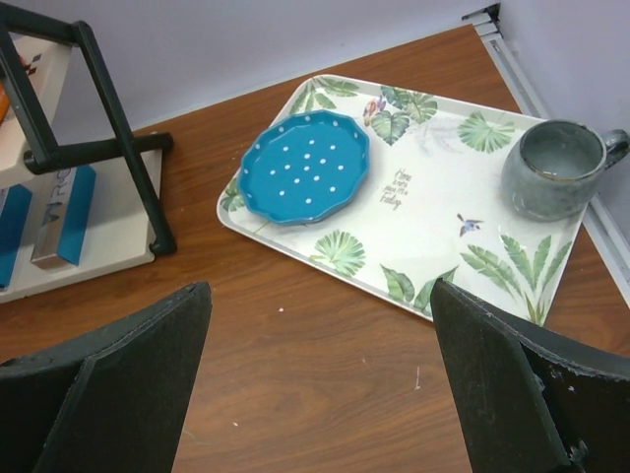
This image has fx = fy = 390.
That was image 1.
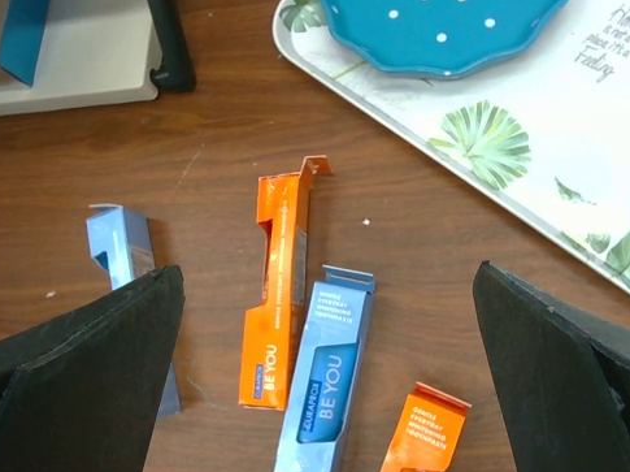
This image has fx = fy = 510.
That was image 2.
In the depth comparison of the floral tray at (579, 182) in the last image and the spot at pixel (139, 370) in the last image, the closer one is the spot at pixel (139, 370) in the last image.
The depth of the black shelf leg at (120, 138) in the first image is 51.3 cm.
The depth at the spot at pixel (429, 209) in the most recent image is 37.1 cm.
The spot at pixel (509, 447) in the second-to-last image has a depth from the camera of 8.7 cm.
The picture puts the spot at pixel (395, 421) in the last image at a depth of 34.7 cm.
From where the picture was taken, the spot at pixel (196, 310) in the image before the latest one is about 13.4 cm away.
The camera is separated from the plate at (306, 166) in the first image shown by 55.9 cm.
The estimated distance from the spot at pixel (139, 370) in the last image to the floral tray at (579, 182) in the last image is 32.0 cm.
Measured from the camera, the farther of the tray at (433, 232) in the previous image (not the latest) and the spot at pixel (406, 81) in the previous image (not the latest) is the spot at pixel (406, 81) in the previous image (not the latest).
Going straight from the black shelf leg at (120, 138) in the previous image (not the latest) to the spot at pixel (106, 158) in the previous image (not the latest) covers 3.5 cm.
